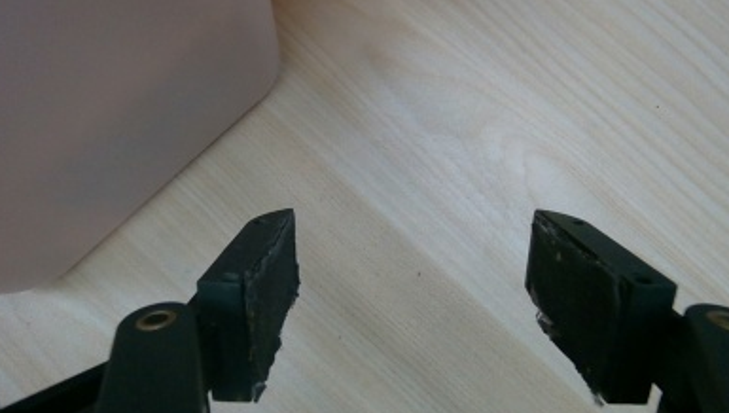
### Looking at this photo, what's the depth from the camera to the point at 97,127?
Estimated at 0.116 meters.

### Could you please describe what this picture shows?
Two worn black gripper fingers are held apart above a pale wood-grain surface, with part of a smooth, pinkish-grey object with a rounded corner at the upper left.

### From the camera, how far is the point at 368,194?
That's 0.184 meters.

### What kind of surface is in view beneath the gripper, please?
It is a pale surface with a wood-grain pattern.

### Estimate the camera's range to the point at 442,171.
Looks like 0.189 meters.

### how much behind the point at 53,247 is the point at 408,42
Around 0.054 meters deeper.

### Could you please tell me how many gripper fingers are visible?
There are two gripper fingers visible.

